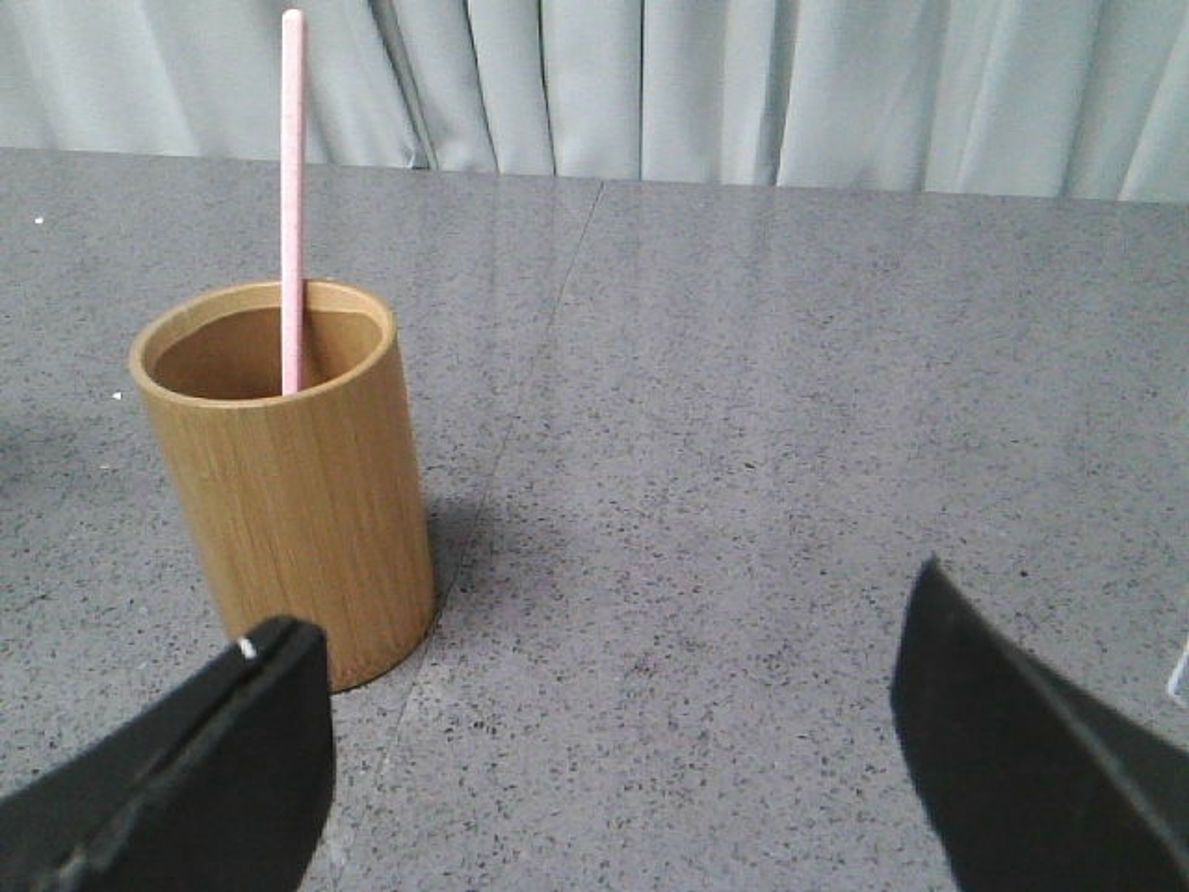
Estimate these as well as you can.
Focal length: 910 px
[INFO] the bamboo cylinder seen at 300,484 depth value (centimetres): 28
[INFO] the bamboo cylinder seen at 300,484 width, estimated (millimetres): 76
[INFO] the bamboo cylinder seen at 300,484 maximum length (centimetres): 15
